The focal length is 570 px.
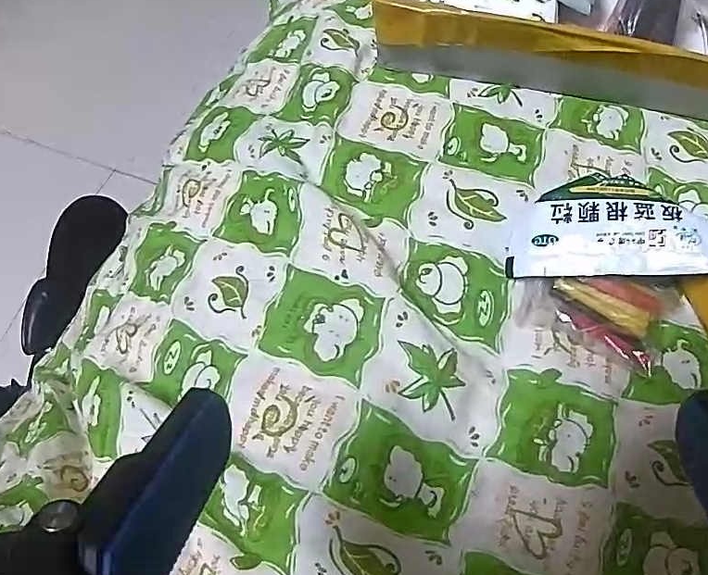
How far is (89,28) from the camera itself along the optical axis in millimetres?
1200

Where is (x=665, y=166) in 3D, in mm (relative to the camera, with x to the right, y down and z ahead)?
(147, -56, 236)

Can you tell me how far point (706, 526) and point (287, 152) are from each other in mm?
236

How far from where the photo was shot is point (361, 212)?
24.2 cm

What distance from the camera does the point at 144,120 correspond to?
982mm

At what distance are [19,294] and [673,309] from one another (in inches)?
36.69

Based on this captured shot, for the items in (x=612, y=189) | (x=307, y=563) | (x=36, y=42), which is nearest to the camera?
(x=307, y=563)

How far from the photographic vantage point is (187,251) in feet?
0.841

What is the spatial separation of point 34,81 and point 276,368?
127.1 centimetres

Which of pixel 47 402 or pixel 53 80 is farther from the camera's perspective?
pixel 53 80

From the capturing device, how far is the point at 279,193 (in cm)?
25.1

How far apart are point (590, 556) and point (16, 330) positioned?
2.924 ft

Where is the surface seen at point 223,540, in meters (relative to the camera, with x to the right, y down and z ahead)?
(-0.047, 0.086, 0.178)

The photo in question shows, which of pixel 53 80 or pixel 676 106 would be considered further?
pixel 53 80

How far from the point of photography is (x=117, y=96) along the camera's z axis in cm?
103.7

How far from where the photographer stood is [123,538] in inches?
2.93

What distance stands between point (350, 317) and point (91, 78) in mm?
1139

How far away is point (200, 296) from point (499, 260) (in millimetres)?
126

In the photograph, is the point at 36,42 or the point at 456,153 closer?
the point at 456,153

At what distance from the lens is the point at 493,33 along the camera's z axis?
9.25 inches

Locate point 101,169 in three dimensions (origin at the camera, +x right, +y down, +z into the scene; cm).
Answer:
(-45.9, -19.6, 93.5)

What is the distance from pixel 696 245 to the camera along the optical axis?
7.10 inches

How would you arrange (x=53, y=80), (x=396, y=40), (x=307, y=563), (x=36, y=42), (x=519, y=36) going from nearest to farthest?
(x=307, y=563) < (x=519, y=36) < (x=396, y=40) < (x=53, y=80) < (x=36, y=42)
